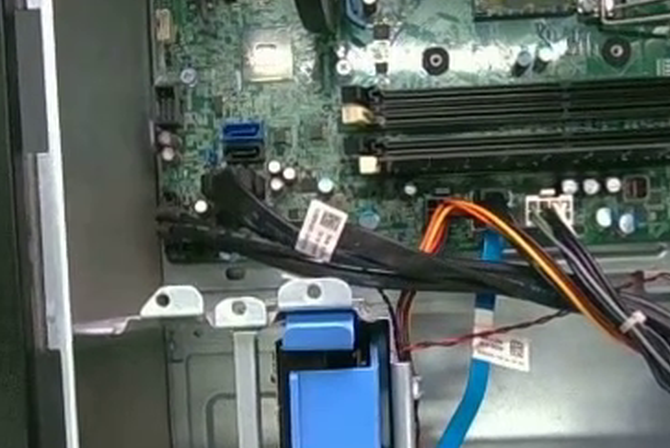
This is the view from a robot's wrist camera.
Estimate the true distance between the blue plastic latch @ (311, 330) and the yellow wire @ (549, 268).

121 millimetres

